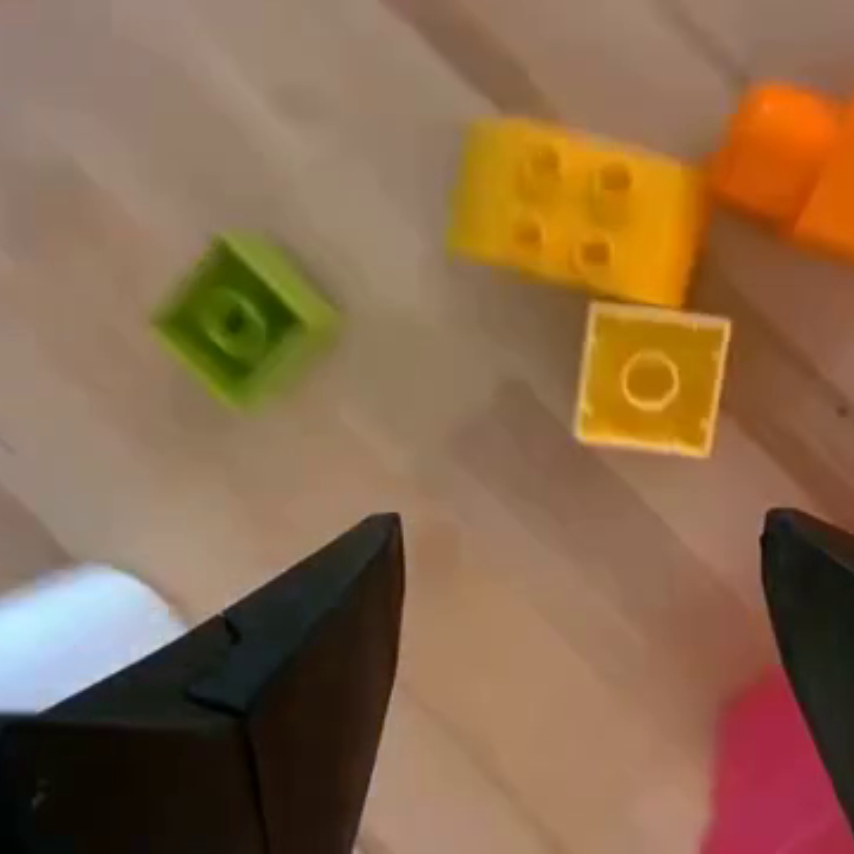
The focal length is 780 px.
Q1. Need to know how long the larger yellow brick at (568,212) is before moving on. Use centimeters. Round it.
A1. 6

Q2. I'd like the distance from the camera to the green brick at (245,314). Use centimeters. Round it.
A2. 19

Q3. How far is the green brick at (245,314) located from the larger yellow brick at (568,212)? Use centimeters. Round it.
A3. 8

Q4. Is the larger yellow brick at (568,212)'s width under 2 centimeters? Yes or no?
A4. No

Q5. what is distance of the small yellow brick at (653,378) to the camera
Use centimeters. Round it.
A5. 18

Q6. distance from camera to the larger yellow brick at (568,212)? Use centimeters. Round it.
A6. 17

